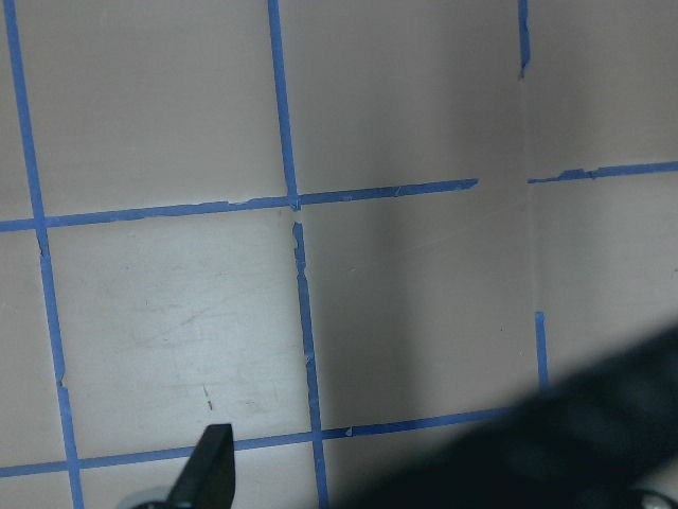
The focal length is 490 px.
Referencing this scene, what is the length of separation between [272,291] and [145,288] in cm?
12.3

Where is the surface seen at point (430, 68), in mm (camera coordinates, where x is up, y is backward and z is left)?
(186, -485, -88)

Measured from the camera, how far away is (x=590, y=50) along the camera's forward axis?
1.629 ft

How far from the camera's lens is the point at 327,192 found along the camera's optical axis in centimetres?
48.6

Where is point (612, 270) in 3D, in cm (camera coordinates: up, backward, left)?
(-1.5, -51.6, -28.5)

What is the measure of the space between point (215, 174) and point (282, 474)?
0.310 metres

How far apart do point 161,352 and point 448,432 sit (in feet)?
0.999

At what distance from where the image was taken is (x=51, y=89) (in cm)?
45.9

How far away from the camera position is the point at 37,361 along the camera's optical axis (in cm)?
47.6

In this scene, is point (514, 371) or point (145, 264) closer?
point (145, 264)

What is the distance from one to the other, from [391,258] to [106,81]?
32.1 cm

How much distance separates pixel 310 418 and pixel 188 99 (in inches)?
13.28

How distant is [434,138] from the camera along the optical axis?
0.491 metres

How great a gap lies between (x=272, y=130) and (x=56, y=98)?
203mm

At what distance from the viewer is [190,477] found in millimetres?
125

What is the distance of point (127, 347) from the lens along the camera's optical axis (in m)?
0.482

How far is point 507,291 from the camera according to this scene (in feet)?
1.668

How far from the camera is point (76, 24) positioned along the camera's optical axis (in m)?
0.456

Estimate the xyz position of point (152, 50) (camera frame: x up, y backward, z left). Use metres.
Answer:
(0.195, -0.463, 0.179)

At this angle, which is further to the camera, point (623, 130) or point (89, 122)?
point (623, 130)
